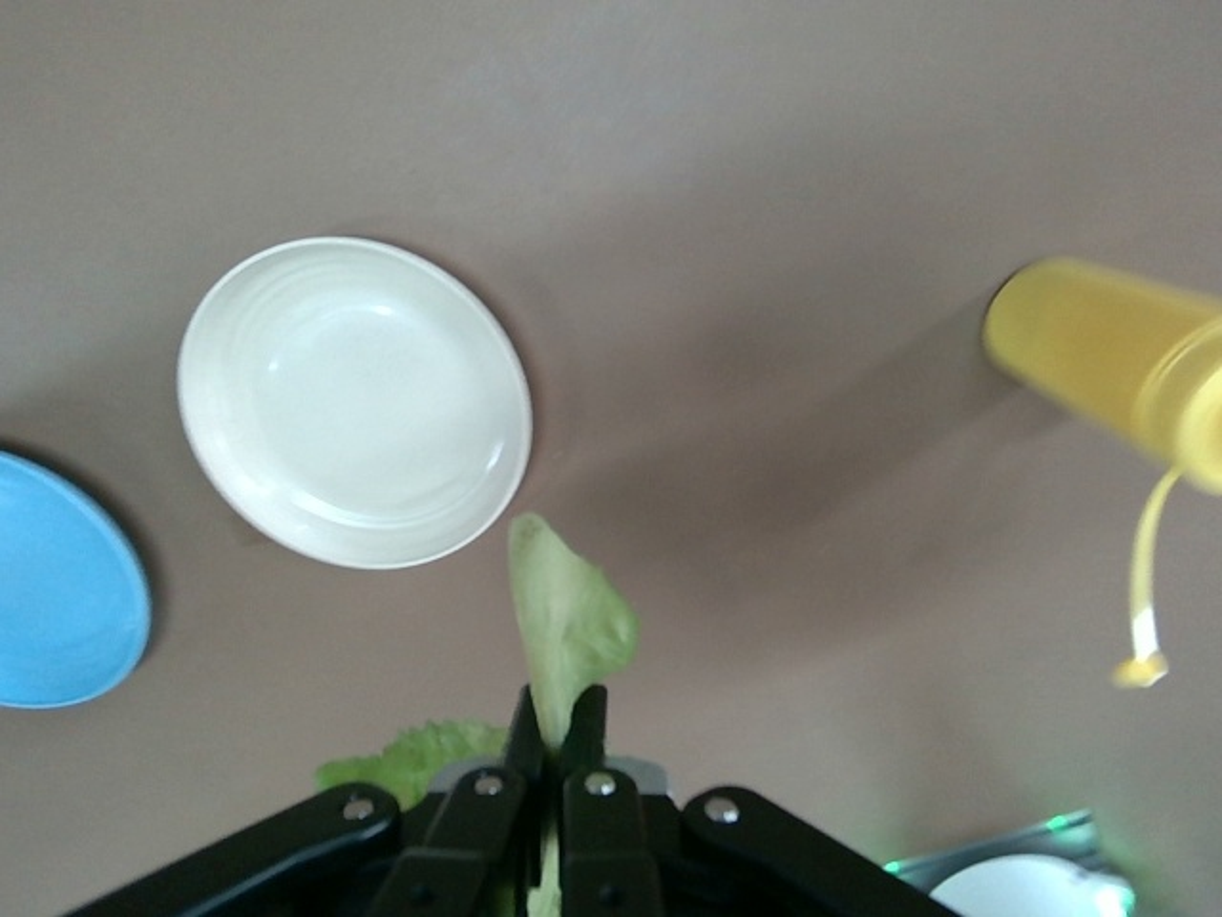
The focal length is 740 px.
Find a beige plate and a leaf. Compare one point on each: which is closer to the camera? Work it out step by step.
Beige plate: at (354, 402), depth: about 43.5 cm
Leaf: at (568, 623), depth: about 15.5 cm
Comparison: 15.5 < 43.5
Answer: leaf
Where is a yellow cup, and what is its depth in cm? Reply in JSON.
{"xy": [1108, 365], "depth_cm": 31.0}
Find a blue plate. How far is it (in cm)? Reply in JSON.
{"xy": [58, 583], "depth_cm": 48.5}
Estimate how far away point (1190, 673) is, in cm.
51.5
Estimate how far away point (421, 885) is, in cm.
8.9
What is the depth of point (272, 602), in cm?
49.8
